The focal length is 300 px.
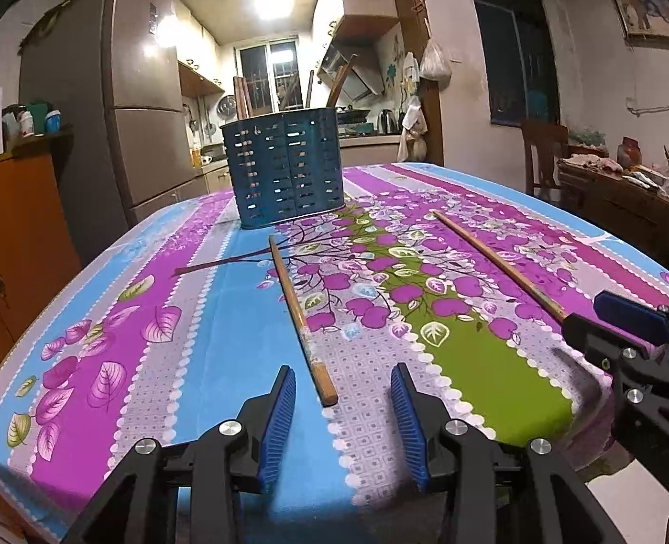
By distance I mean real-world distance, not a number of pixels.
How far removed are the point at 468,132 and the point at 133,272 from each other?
174.9cm

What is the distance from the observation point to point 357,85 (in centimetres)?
225.0

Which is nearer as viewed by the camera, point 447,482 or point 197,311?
point 447,482

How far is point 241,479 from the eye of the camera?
0.059 m

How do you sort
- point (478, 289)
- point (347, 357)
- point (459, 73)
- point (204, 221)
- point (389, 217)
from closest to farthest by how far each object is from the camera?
point (347, 357) < point (478, 289) < point (389, 217) < point (204, 221) < point (459, 73)

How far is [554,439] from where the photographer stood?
0.083 m

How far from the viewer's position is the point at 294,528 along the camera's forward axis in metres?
0.073

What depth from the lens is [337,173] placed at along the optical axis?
379 millimetres

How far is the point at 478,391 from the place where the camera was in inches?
4.49

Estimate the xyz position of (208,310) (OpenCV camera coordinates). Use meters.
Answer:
(-0.094, 0.028, 0.204)

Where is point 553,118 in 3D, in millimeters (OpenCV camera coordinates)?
(1667, -1232, 1575)

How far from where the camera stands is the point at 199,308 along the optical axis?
20.9 cm

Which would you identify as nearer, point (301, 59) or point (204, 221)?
point (204, 221)

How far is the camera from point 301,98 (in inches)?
129.69

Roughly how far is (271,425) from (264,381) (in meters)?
0.059

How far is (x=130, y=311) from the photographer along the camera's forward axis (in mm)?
221

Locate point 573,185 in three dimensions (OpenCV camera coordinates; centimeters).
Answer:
(88.2, -34.4, 79.7)

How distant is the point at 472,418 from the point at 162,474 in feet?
0.377

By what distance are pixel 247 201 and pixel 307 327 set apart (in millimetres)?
244

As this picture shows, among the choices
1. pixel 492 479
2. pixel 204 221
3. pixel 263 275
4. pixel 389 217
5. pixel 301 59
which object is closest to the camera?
pixel 492 479

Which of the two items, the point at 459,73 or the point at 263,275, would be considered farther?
the point at 459,73

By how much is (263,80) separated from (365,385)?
396.5 centimetres

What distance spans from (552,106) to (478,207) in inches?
88.06
